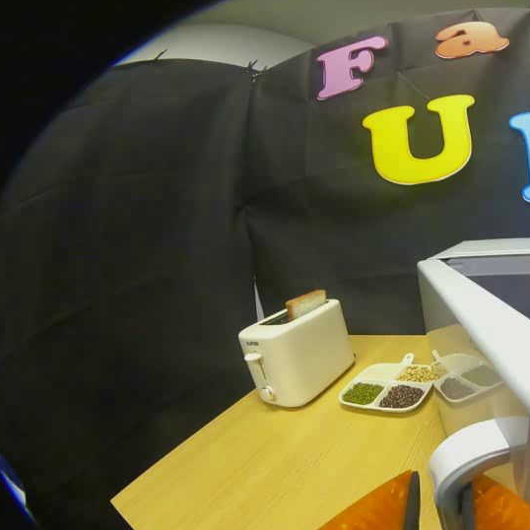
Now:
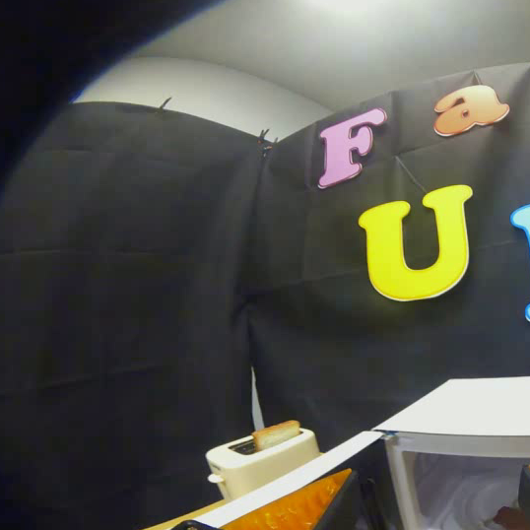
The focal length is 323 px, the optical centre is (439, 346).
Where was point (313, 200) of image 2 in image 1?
[312, 110]
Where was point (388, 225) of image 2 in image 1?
[393, 124]
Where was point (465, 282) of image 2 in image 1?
[468, 169]
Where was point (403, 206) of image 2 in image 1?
[408, 109]
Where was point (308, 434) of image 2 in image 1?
[334, 302]
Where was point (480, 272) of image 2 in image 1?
[480, 162]
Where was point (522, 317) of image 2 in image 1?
[519, 197]
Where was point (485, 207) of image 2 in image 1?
[485, 114]
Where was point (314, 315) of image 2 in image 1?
[319, 207]
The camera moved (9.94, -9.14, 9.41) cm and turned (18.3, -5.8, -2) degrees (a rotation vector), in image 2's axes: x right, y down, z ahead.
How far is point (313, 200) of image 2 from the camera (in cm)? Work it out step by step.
Same point in image 1: (312, 110)
Lens distortion: too large to triangulate
Depth by eye ≈ 84.7 cm
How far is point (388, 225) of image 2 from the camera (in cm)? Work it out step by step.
Same point in image 1: (393, 124)
Lens distortion: too large to triangulate
Depth by eye ≈ 76.6 cm
